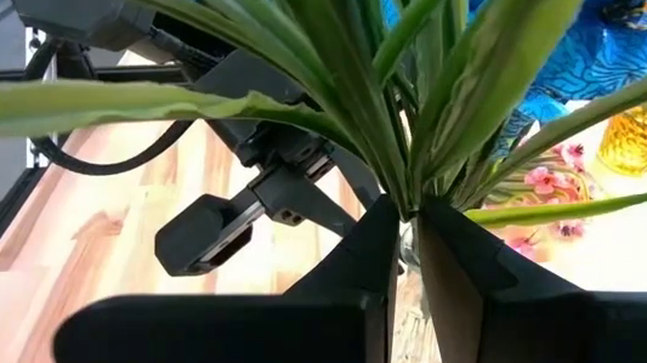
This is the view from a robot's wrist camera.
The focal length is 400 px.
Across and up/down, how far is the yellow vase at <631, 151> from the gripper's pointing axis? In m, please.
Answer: 0.277 right and 0.103 down
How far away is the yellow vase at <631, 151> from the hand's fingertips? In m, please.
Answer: 0.434
